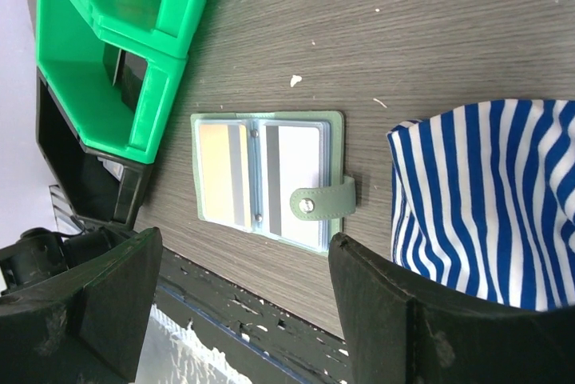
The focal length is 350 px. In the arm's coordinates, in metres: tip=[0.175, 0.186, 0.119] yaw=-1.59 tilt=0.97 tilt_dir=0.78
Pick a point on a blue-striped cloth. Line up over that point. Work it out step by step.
Blue-striped cloth: pixel (493, 210)
Where the gripper would land: (366, 193)
Error right in the picture ≈ 0.074 m
Error up in the picture ≈ 0.011 m (measured in the arm's xy plane; from this camera angle, the point appears below the landing spot)
Picture right, in the arm's axes = (cos(yaw), sin(yaw)) = (cos(-1.59), sin(-1.59)) = (-0.019, -1.000)
Picture up, in the arm's axes = (-sin(yaw), cos(yaw)) = (1.000, -0.019)
Move = error right × picture right + error up × picture up = 0.074 × (-0.019, -1.000) + 0.011 × (1.000, -0.019) = (0.010, -0.074) m
Target = tip + move = (0.175, 0.186) + (0.010, -0.074) = (0.185, 0.112) m
Length of the move = √(0.010² + (-0.074)²) = 0.075 m
Lined up already (within 0.02 m)? 0.075 ≥ 0.02, so no
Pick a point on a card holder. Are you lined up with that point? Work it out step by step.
Card holder: pixel (270, 179)
Where the gripper would land: (366, 193)
Error right in the picture ≈ -0.073 m
Error up in the picture ≈ 0.000 m
Picture right, in the arm's axes = (cos(yaw), sin(yaw)) = (cos(-1.59), sin(-1.59)) = (-0.019, -1.000)
Picture up, in the arm's axes = (-sin(yaw), cos(yaw)) = (1.000, -0.019)
Move = error right × picture right + error up × picture up = -0.073 × (-0.019, -1.000) + 0.000 × (1.000, -0.019) = (0.001, 0.073) m
Target = tip + move = (0.175, 0.186) + (0.001, 0.073) = (0.176, 0.259) m
Length of the move = √(0.001² + 0.073²) = 0.073 m
Lined up (within 0.02 m)? 0.073 ≥ 0.02, so no
